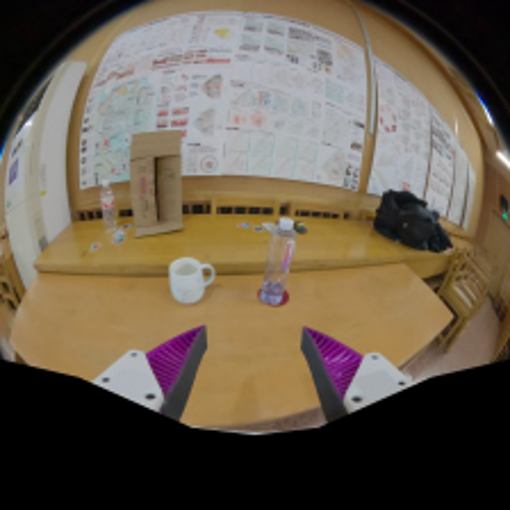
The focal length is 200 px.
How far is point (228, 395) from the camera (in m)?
0.305
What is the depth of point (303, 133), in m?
0.870
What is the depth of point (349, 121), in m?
0.857
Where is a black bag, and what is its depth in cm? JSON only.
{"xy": [404, 219], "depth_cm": 84.2}
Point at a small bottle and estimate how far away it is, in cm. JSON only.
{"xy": [283, 244], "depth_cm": 43.5}
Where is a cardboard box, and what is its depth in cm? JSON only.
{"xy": [155, 178], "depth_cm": 72.1}
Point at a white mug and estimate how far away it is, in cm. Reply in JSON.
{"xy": [187, 283], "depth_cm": 45.5}
